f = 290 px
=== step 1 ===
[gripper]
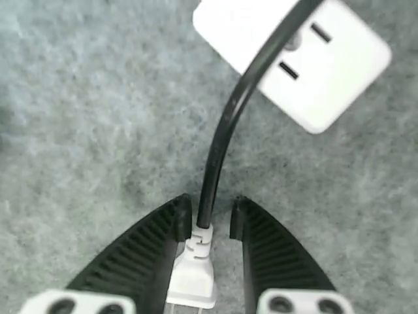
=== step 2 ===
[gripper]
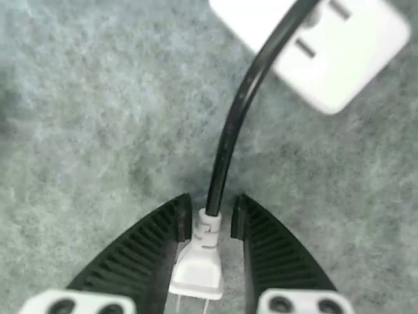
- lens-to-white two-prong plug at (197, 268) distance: 12 centimeters
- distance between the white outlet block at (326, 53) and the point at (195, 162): 6 centimeters
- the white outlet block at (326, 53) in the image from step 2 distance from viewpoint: 8 centimeters
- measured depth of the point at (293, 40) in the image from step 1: 8 centimeters
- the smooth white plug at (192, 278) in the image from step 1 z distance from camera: 13 centimeters
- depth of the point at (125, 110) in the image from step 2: 11 centimeters
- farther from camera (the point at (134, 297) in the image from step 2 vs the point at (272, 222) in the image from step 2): The point at (272, 222) in the image from step 2
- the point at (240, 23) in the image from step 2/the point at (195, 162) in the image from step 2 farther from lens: The point at (195, 162) in the image from step 2
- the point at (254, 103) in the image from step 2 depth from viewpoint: 11 centimeters
